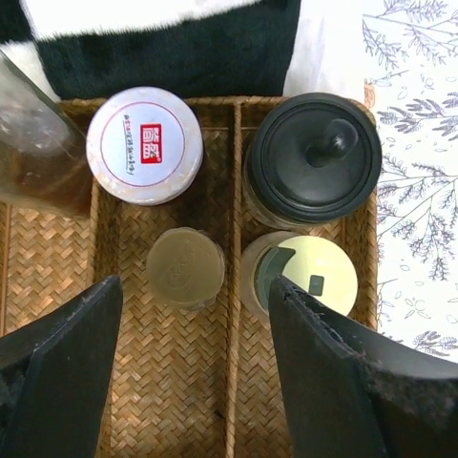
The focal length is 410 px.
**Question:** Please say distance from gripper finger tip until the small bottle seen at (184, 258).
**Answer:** 0.4 inches.

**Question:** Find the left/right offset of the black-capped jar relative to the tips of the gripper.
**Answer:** Right 2.1 inches.

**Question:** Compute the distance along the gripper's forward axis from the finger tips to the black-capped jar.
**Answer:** 2.3 inches.

